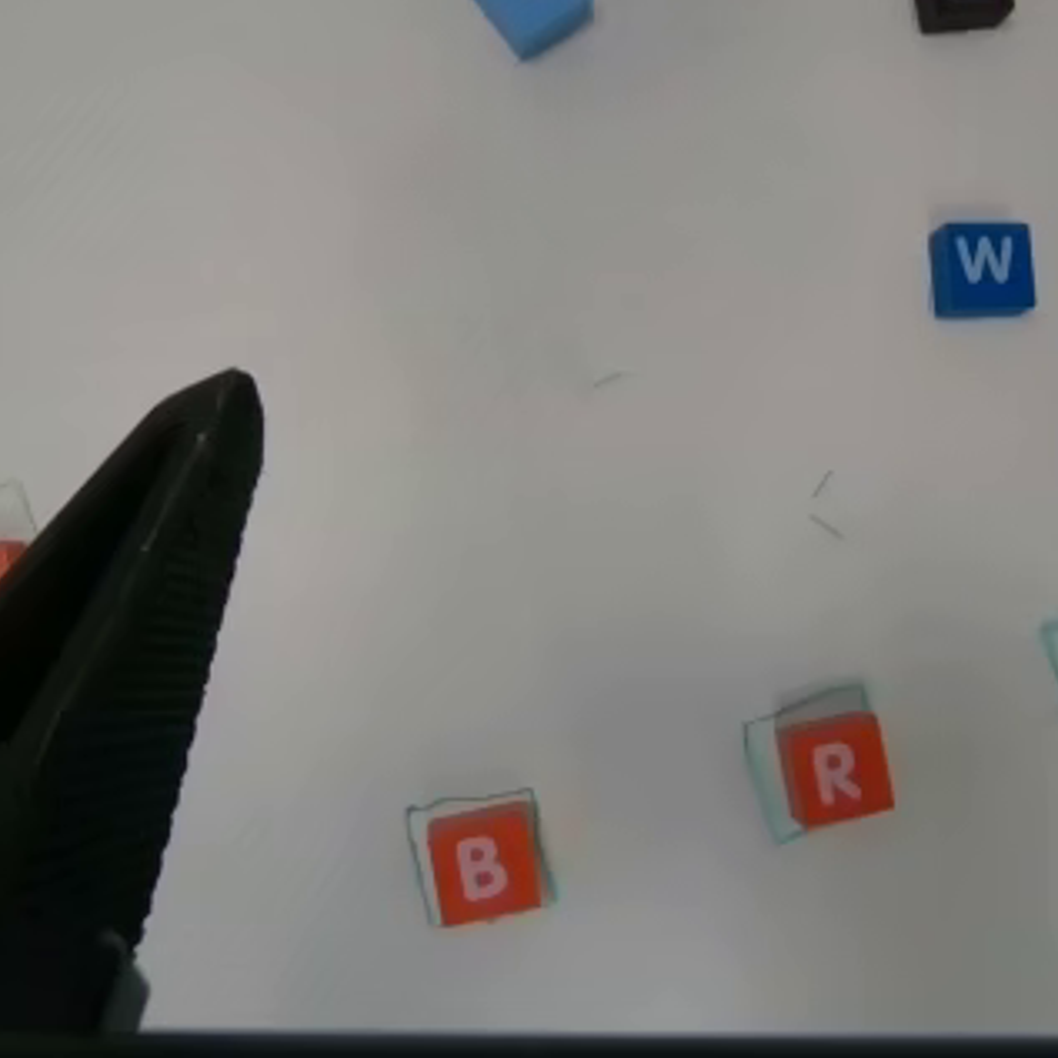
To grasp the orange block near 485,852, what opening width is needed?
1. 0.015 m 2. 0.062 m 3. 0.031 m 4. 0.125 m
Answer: 3.
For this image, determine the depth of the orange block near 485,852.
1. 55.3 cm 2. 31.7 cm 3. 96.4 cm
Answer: 2.
